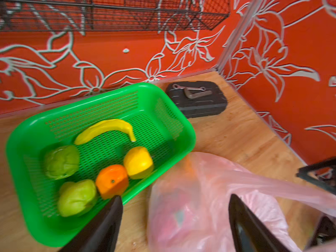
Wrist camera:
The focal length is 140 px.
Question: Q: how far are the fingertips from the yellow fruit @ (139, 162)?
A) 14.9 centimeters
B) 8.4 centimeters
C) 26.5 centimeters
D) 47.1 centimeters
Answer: C

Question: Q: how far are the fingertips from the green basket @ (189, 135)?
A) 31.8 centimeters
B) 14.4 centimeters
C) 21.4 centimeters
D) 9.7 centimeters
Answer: A

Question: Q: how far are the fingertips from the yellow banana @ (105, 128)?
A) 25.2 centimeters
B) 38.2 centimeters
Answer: B

